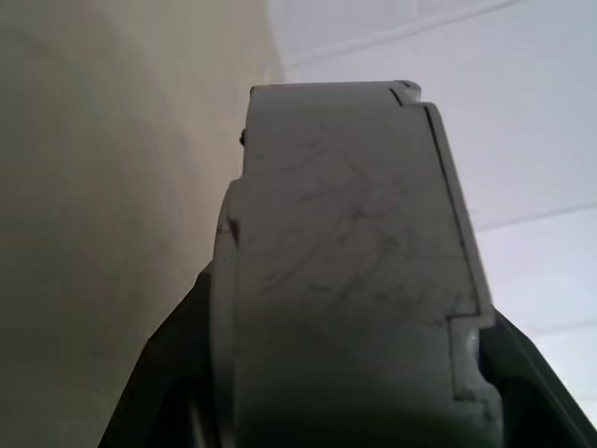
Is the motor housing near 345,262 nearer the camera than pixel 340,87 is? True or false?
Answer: True
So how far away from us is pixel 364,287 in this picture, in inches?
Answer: Around 2.3 inches.
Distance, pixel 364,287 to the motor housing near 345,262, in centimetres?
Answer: Straight line: 0.5 centimetres.
